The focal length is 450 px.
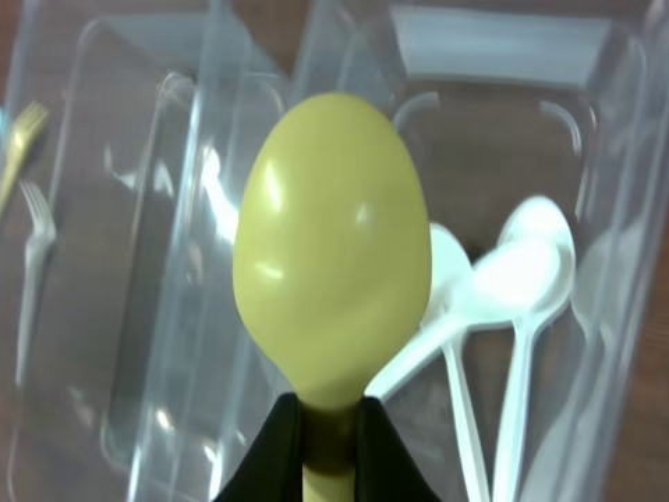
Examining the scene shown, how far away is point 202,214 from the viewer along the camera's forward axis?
308 millimetres

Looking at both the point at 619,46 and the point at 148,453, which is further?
the point at 148,453

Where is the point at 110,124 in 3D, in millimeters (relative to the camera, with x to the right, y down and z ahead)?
(-172, -97, 343)

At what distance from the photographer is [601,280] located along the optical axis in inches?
8.97

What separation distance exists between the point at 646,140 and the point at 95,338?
0.374 metres

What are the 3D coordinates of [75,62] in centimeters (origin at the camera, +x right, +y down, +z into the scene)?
(-20.9, -15.3, 35.9)

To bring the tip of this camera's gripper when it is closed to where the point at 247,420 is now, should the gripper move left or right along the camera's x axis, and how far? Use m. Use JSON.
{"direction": "left", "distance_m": 0.055}

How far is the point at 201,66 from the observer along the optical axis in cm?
30.4

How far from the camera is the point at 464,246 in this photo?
0.250 metres

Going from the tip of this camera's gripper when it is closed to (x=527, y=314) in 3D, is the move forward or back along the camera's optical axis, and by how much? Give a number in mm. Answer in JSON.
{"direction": "forward", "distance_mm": 131}

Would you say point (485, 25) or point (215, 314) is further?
point (215, 314)

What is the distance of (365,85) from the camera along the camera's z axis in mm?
272

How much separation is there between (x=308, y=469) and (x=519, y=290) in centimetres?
16.6

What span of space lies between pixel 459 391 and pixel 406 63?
0.179 meters

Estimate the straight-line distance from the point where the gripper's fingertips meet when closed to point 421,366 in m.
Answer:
0.162

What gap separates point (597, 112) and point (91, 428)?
391 millimetres

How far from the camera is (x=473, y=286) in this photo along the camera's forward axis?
0.766ft

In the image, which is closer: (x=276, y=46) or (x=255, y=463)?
(x=255, y=463)

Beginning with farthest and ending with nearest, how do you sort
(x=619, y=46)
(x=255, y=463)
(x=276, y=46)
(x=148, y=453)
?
(x=148, y=453) > (x=276, y=46) > (x=619, y=46) > (x=255, y=463)

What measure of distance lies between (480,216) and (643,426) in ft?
0.421

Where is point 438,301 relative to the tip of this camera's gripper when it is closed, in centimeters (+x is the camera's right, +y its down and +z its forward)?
(5.6, -0.8, 14.6)

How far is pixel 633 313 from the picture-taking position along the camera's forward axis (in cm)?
22.3

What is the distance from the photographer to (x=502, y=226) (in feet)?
0.802

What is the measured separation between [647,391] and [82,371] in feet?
1.197

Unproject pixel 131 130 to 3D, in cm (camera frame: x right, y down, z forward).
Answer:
(-15.2, -9.0, 33.6)

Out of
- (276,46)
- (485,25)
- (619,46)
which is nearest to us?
(485,25)

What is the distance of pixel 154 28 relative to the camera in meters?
0.329
